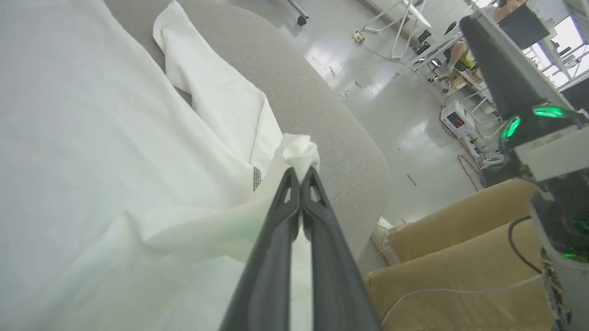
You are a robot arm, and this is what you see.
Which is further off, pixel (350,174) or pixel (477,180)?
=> Pixel (477,180).
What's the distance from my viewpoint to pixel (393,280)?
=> ~0.583 meters.
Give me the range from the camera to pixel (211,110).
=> ~0.246 meters.
